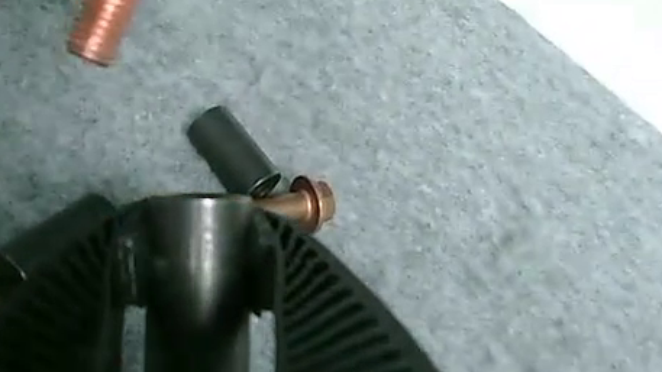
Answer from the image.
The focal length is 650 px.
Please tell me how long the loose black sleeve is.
Approximately 1.4 inches.
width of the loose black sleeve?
Approximately 0.7 inches.
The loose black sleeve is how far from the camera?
Approximately 8.9 inches.
